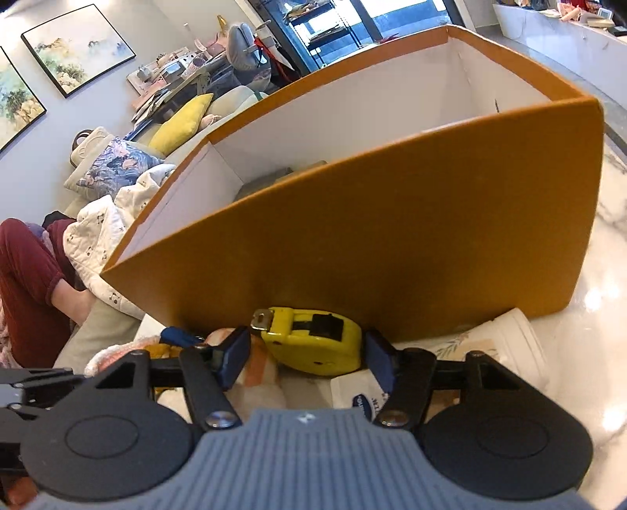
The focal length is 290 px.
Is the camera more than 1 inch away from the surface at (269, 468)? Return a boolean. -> true
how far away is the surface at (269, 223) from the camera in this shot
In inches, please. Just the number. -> 4.4
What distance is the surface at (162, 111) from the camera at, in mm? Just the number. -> 1706
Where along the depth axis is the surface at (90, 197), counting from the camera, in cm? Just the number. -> 117.1
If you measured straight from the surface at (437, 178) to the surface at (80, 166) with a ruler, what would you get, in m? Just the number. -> 1.708
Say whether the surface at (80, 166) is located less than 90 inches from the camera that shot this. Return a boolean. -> true
